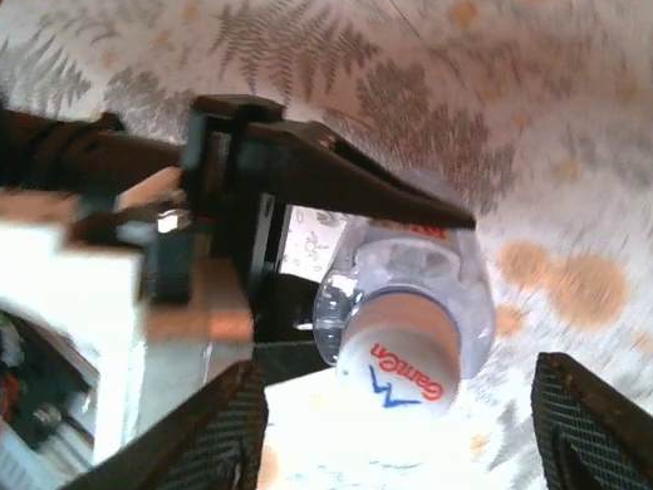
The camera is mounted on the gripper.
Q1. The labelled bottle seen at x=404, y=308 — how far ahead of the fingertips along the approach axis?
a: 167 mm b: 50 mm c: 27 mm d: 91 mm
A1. c

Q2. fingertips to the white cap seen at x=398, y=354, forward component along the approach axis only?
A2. 17 mm

